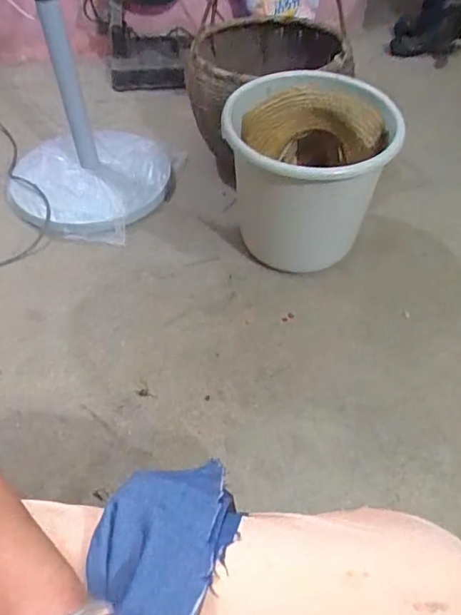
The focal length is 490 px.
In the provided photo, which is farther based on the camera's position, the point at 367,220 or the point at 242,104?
the point at 367,220

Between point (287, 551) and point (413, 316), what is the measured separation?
0.794 m

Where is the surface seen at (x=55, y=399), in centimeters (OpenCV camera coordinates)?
(-32.8, 17.2, 92.0)

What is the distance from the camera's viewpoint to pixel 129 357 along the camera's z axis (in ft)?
3.293

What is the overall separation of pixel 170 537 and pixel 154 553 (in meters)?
0.016

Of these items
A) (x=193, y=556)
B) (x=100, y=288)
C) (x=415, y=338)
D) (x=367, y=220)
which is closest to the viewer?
(x=193, y=556)

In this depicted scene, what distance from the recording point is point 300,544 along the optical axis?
0.344 m

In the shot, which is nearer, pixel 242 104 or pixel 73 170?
pixel 242 104

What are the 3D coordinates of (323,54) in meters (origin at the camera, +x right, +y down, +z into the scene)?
(0.241, -0.655, 1.271)

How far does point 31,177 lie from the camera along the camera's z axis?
121.8 cm

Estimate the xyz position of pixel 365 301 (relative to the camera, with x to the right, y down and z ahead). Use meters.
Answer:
(0.295, -0.013, 1.079)

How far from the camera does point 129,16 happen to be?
77.16 inches

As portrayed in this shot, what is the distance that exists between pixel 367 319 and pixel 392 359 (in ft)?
0.341

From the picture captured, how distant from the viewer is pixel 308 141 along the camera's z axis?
109.2 centimetres

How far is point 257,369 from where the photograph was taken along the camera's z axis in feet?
3.136

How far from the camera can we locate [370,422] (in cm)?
87.4

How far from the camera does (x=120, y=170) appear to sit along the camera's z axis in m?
1.292

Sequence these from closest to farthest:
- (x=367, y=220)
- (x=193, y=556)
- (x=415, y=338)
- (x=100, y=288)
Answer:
(x=193, y=556)
(x=415, y=338)
(x=100, y=288)
(x=367, y=220)

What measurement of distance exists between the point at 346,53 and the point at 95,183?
693 millimetres

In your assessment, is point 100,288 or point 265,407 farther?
point 100,288

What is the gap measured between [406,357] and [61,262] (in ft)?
2.604

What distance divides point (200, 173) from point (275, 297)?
50.6cm

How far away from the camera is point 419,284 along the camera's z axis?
1115mm
